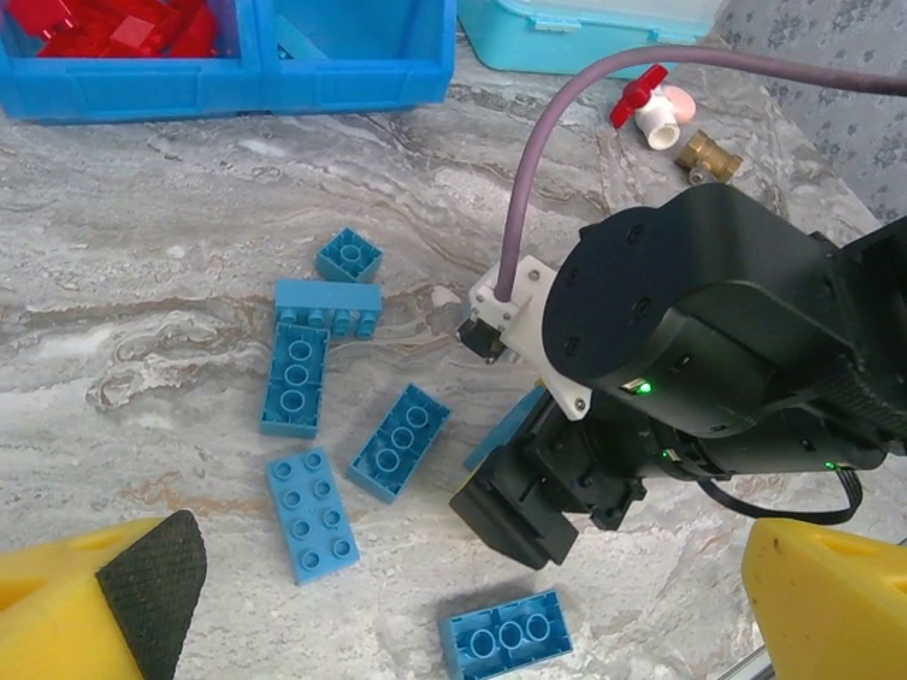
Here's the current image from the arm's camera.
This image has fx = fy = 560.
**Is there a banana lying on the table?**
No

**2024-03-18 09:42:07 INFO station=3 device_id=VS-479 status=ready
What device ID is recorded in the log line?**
The device ID recorded is VS-479.

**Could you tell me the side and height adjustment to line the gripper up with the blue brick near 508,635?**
Right 22 millimeters, down 195 millimeters

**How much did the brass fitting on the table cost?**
Can't tell from the photo

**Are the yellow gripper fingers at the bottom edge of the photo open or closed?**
Open

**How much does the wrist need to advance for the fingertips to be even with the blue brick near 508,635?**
128 millimeters

